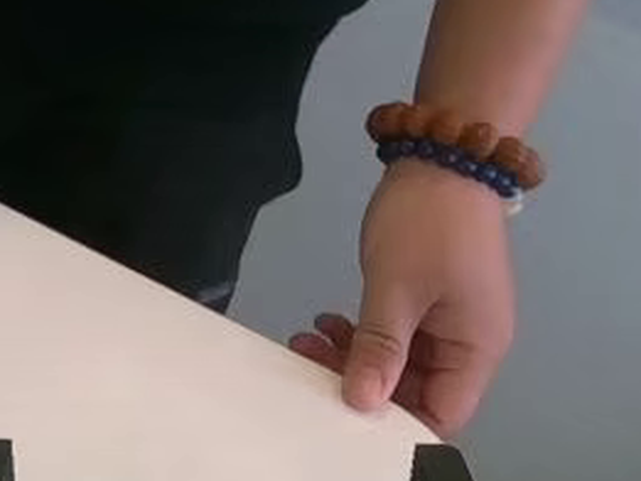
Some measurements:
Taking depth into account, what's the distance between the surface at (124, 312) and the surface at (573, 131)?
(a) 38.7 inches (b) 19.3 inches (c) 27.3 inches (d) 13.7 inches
(a) 38.7 inches
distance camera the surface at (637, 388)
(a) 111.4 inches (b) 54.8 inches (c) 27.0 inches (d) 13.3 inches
(b) 54.8 inches
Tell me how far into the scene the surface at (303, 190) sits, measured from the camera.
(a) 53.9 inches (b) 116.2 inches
(a) 53.9 inches
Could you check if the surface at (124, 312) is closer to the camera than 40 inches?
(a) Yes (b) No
(a) Yes
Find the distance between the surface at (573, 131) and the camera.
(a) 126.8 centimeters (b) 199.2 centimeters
(a) 126.8 centimeters
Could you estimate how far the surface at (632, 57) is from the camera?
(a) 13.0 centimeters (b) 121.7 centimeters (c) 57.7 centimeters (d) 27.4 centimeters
(b) 121.7 centimeters
